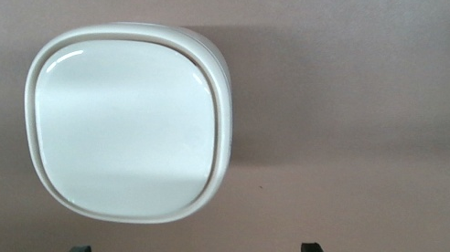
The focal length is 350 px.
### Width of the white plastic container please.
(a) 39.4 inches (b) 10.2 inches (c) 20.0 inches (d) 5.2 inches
d

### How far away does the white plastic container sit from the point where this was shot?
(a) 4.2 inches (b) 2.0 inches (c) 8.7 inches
c

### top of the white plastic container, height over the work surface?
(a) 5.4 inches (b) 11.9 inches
a

